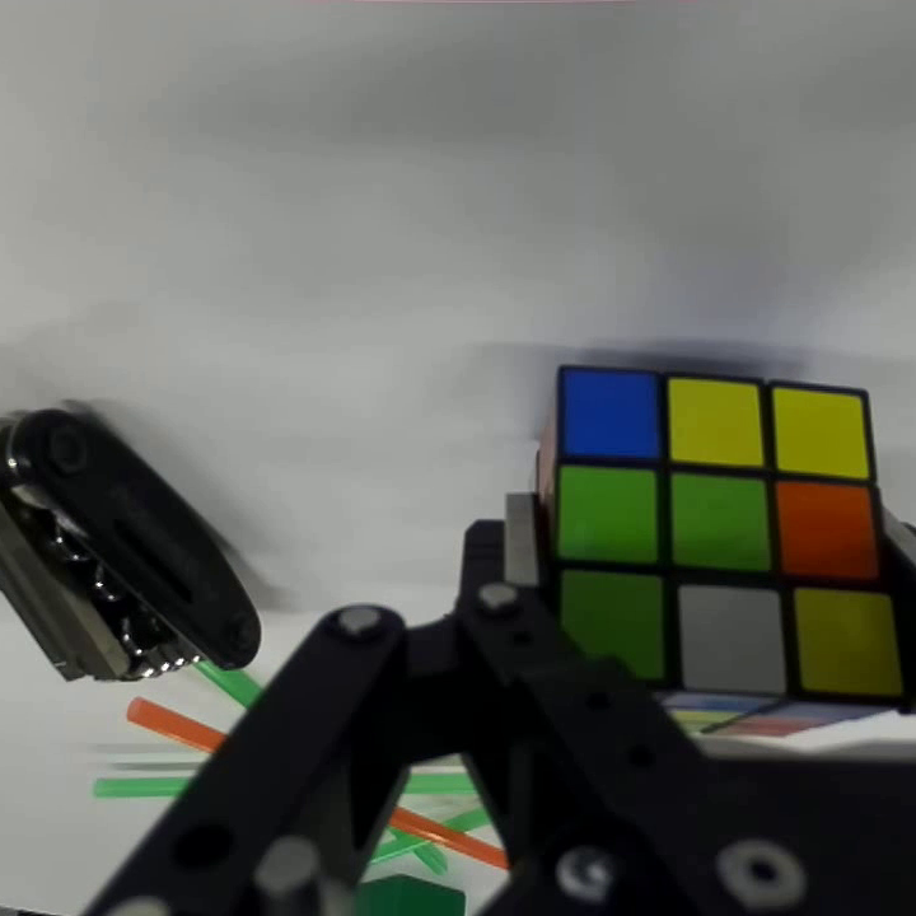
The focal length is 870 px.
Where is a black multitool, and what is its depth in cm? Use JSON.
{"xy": [126, 514], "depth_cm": 19.9}
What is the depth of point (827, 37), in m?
0.123
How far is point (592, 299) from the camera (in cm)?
16.2
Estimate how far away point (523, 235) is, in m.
0.152
